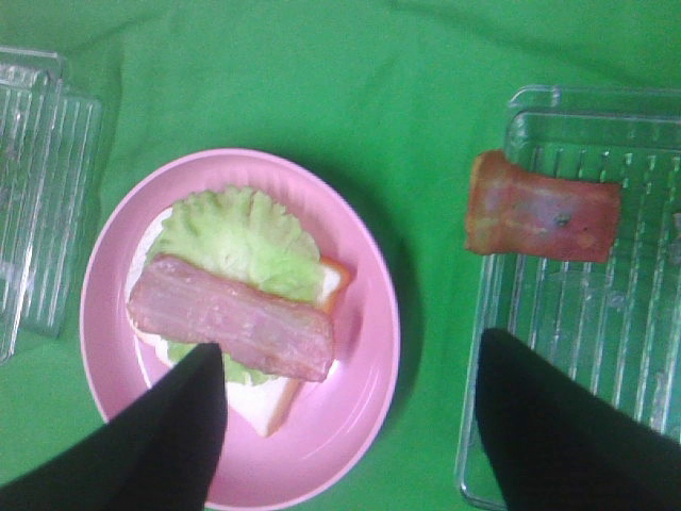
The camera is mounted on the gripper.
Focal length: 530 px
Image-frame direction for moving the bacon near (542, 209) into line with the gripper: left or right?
Left
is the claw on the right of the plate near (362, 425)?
No
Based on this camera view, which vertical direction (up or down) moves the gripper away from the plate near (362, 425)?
Up
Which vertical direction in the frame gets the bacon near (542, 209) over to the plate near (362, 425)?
Down
